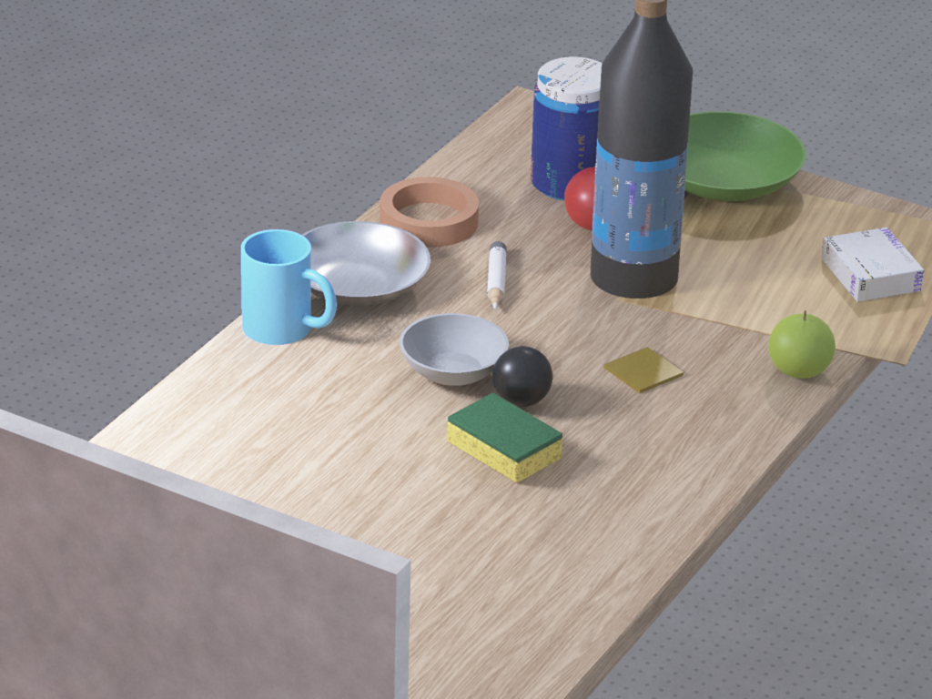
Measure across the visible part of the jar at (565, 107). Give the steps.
Real size ≈ 14.6 cm
Edges: (561, 199), (568, 57)
Size in the image = √((568 − 561)² + (199 − 57)²) = 142 px
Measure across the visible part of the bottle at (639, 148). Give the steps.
Real size ≈ 8.6 cm
Edges: (597, 146), (686, 151)
Size in the image = √((686 − 597)² + (151 − 146)²) = 89 px
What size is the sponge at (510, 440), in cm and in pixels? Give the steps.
Real size ≈ 9.9 cm
Edges: (459, 410), (549, 464)
Size in the image = √((549 − 459)² + (464 − 410)²) = 105 px
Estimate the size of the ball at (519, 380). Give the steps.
Real size ≈ 5.5 cm
Edges: (507, 401), (538, 350)
Size in the image = √((538 − 507)² + (401 − 350)²) = 60 px
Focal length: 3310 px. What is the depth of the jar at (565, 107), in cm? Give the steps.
Distance = focal length × real size ÷ size in the image = 3310 × 14.6 ÷ 142 = 340.3 cm
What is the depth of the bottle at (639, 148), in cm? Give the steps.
Distance = focal length × real size ÷ size in the image = 3310 × 8.6 ÷ 89 = 319.8 cm
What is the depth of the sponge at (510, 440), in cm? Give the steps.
Distance = focal length × real size ÷ size in the image = 3310 × 9.9 ÷ 105 = 312.1 cm
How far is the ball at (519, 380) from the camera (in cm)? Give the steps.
Distance = focal length × real size ÷ size in the image = 3310 × 5.5 ÷ 60 = 303.4 cm
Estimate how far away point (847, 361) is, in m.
3.176
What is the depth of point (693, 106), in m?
5.103
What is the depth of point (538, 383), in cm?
306.5
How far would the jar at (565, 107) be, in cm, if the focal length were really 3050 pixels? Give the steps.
Distance = focal length × real size ÷ size in the image = 3050 × 14.6 ÷ 142 = 313.6 cm
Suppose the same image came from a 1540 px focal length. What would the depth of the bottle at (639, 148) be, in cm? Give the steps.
Distance = focal length × real size ÷ size in the image = 1540 × 8.6 ÷ 89 = 148.8 cm
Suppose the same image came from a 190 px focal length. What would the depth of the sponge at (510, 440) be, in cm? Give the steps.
Distance = focal length × real size ÷ size in the image = 190 × 9.9 ÷ 105 = 17.9 cm
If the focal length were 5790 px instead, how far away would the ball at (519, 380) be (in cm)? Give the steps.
Distance = focal length × real size ÷ size in the image = 5790 × 5.5 ÷ 60 = 530.8 cm
